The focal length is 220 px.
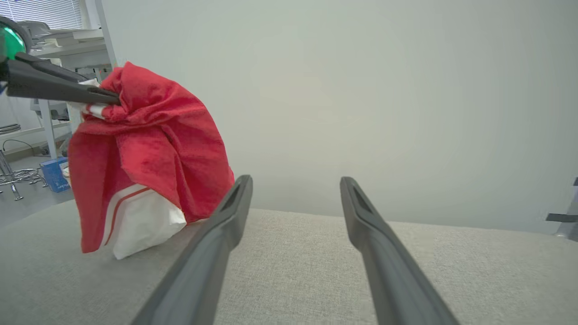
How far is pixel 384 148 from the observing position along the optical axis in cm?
52.1

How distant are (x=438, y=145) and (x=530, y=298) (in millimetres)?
325

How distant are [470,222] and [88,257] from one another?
764mm

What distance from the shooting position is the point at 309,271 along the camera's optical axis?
10.91 inches

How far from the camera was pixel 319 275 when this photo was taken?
0.27m

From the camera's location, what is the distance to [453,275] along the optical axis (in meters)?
0.26

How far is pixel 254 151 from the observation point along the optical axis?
626 millimetres

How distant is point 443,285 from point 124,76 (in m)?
0.41

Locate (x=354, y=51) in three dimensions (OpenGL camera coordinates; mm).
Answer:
(138, 231, -462)

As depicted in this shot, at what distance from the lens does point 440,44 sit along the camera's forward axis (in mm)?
415

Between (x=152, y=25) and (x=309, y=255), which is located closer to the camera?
(x=309, y=255)

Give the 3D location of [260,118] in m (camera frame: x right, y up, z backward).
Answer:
(-0.073, 0.112, -0.582)

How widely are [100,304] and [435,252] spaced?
42.2cm

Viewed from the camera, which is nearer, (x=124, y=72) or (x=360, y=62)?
(x=124, y=72)

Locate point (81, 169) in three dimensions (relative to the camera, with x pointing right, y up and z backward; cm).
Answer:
(-22.6, -0.8, -23.6)

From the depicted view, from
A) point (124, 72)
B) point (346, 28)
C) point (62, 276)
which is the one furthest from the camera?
point (346, 28)

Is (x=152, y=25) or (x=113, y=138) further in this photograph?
(x=152, y=25)

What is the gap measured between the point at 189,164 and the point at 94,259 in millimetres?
208

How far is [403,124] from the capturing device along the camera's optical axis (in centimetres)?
48.9

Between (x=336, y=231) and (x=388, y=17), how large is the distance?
414 millimetres

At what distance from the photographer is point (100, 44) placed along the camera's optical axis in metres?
0.78

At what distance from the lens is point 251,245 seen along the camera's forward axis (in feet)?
1.07

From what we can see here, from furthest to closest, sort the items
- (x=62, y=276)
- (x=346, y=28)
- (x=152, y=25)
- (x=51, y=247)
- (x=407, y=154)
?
(x=152, y=25)
(x=407, y=154)
(x=346, y=28)
(x=51, y=247)
(x=62, y=276)
